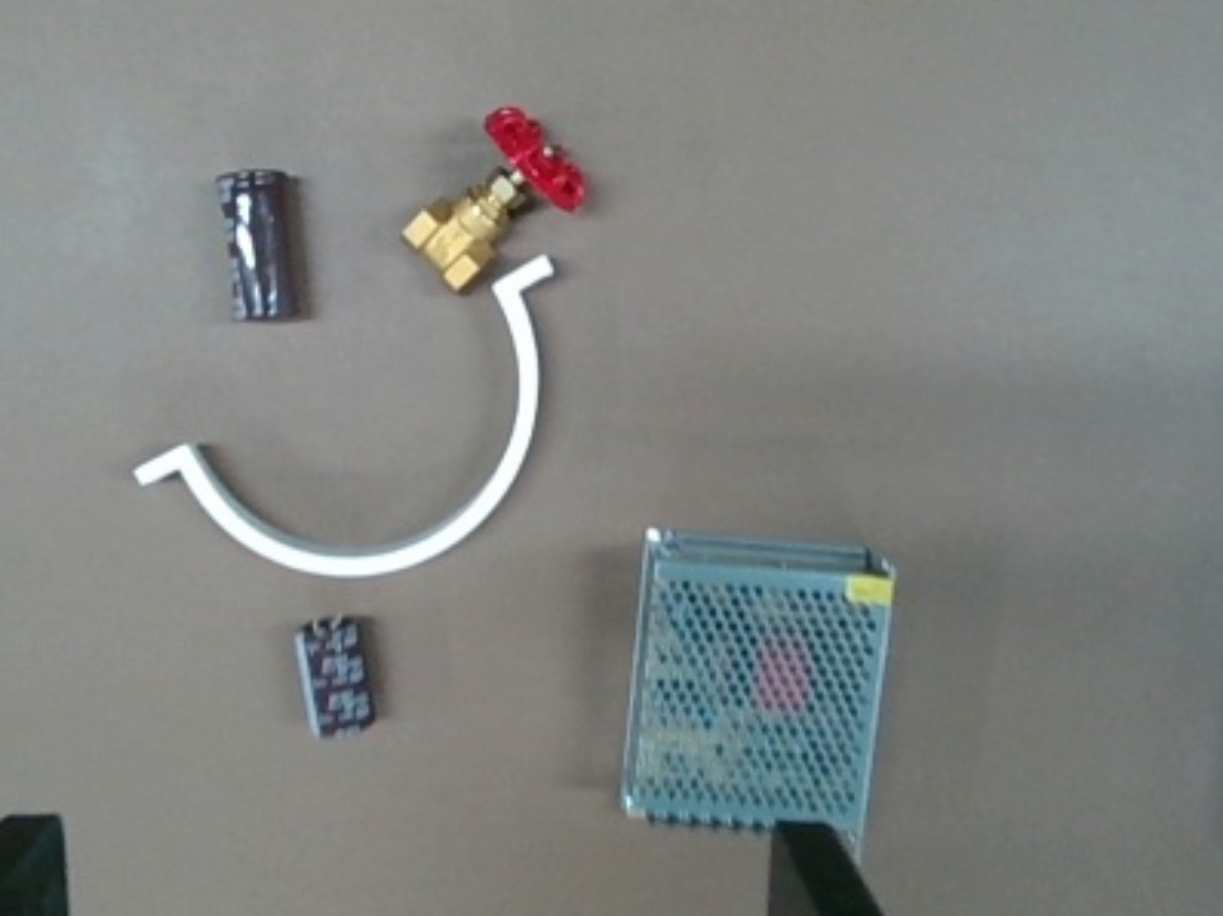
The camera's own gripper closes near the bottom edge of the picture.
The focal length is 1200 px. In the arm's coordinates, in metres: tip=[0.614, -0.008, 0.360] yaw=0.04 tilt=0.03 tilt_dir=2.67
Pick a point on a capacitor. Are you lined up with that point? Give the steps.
Capacitor: pixel (256, 247)
Spot straight below the gripper: (490, 512)
Error right in the image ≈ -0.094 m
Error up in the image ≈ 0.117 m
Image right, in the arm's axes = (cos(yaw), sin(yaw)) = (cos(0.04), sin(0.04)) = (0.999, 0.040)
Image up, in the arm's axes = (-sin(yaw), cos(yaw)) = (-0.040, 0.999)
Move = error right × image right + error up × image up = -0.094 × (0.999, 0.040) + 0.117 × (-0.040, 0.999) = (-0.099, 0.113) m
Goal = tip + move = (0.614, -0.008) + (-0.099, 0.113) = (0.515, 0.105) m
Length of the move = √((-0.099)² + 0.113²) = 0.150 m
Lined up (within 0.02 m)? 0.150 ≥ 0.02, so no
